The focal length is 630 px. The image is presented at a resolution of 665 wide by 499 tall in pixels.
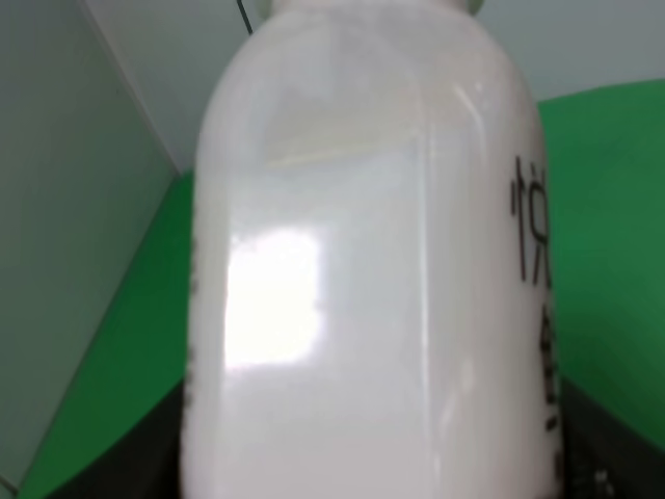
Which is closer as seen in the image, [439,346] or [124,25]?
[439,346]

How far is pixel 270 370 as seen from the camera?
0.075m

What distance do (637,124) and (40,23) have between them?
0.516 m

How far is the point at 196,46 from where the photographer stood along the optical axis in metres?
0.634

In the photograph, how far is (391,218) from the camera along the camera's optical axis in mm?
76

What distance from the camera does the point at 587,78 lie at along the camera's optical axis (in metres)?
0.495

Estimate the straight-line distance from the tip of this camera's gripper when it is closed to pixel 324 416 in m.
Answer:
0.052

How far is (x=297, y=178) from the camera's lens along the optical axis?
0.256 ft

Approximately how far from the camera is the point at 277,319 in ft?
0.250

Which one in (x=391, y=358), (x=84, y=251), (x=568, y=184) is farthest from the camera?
(x=84, y=251)

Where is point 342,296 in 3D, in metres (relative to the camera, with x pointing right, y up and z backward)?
(0.000, -0.006, -0.075)

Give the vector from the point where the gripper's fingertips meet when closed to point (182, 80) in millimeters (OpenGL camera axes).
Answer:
(-170, 211, -549)

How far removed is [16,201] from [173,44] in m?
0.224

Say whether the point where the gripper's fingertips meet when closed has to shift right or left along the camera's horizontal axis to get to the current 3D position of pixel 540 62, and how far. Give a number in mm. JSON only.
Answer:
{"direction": "right", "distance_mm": 155}

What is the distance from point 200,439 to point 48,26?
0.619 m

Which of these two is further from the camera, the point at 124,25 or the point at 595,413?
the point at 124,25

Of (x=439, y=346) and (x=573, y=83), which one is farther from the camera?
(x=573, y=83)

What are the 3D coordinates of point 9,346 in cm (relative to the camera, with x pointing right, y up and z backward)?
(-26.2, -7.6, -50.6)

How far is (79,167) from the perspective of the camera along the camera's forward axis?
60.9cm

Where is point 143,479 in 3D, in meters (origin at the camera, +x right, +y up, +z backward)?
(-0.025, -0.030, -0.082)

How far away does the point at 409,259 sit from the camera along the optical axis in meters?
0.075

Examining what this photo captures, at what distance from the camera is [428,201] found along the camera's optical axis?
7.6 cm

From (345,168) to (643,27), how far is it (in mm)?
468

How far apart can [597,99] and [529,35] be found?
0.072m

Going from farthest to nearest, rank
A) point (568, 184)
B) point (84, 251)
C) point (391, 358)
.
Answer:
point (84, 251)
point (568, 184)
point (391, 358)

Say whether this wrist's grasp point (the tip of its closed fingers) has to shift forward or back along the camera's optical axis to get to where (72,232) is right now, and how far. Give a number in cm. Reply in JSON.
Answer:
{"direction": "forward", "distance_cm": 46.5}
